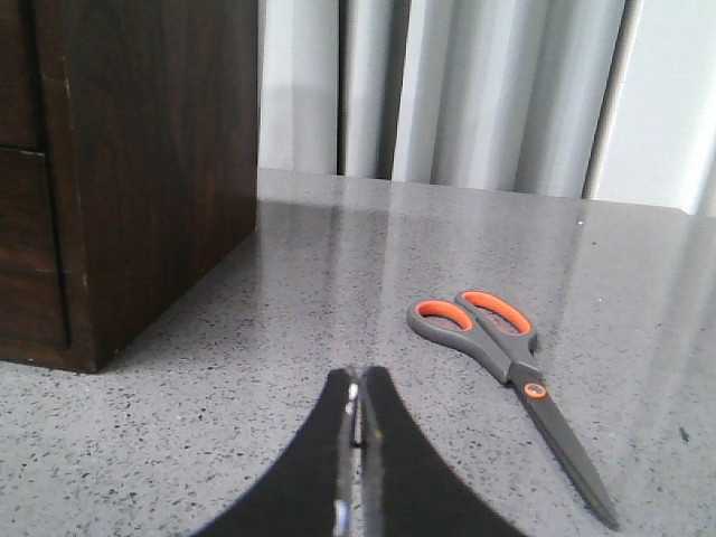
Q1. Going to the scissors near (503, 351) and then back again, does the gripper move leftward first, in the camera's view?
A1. no

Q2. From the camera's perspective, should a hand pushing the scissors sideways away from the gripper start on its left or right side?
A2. left

